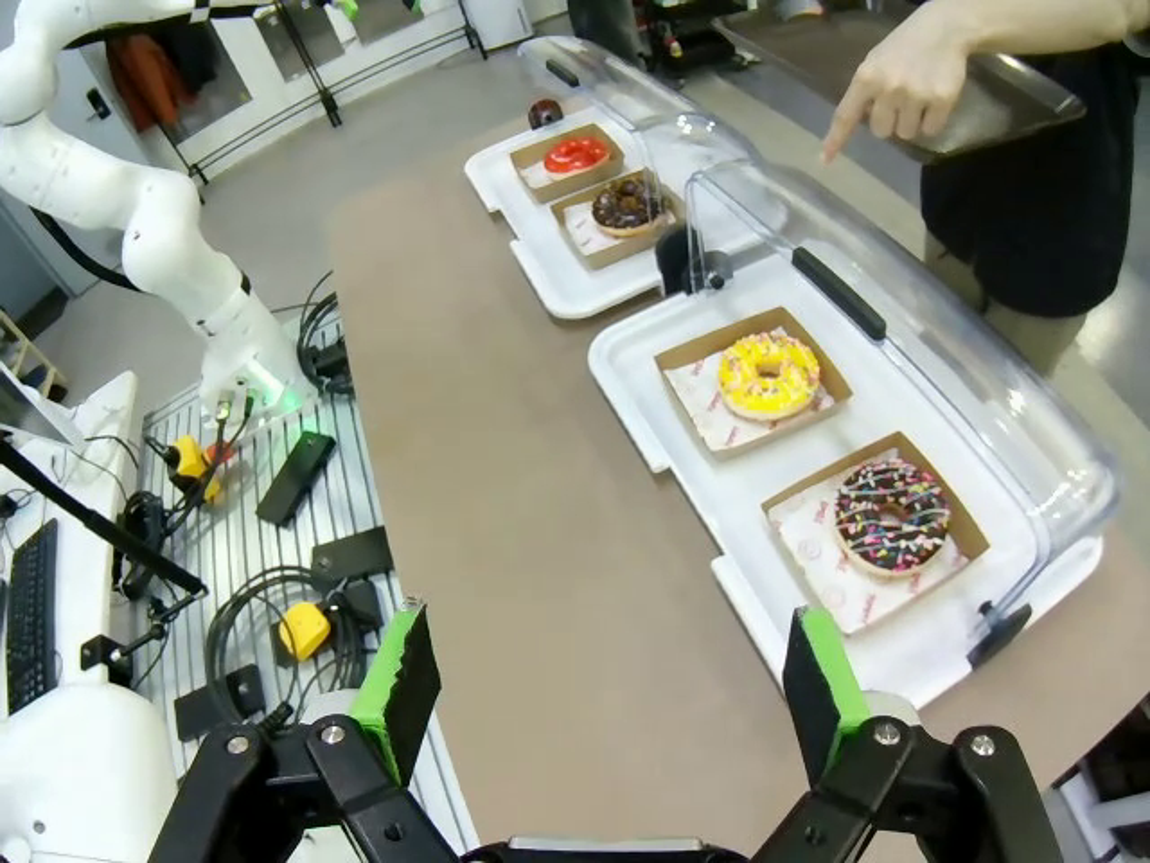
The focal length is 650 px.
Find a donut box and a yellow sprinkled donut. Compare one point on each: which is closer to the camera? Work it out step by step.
Donut box: at (856, 597), depth ~ 46.3 cm
Yellow sprinkled donut: at (768, 373), depth ~ 59.7 cm
Compare the depths: 46.3 < 59.7
Closer: donut box
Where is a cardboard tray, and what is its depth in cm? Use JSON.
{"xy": [773, 319], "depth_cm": 61.9}
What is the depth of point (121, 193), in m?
0.684
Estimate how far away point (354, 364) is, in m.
0.775
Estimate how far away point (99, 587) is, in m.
0.786
